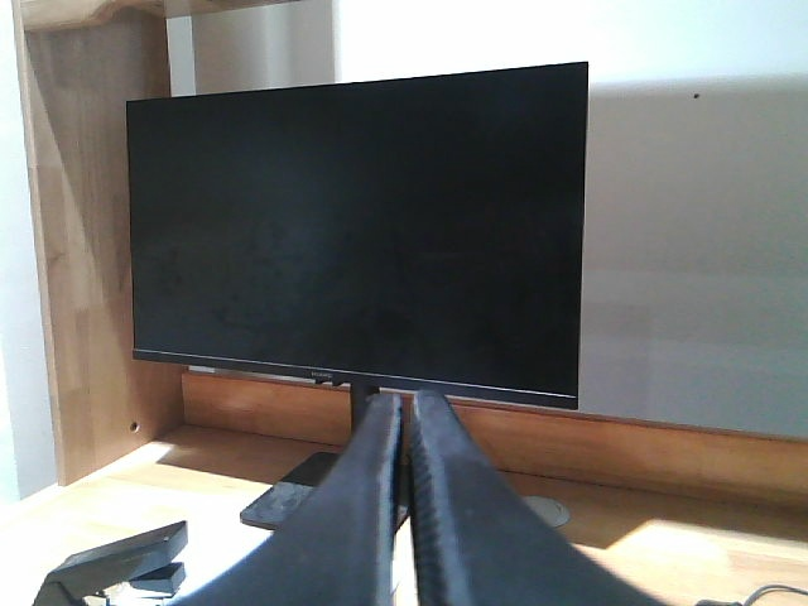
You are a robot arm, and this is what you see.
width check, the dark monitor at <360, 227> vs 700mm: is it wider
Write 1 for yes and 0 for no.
0
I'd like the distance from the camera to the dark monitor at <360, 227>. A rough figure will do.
roughly 66cm
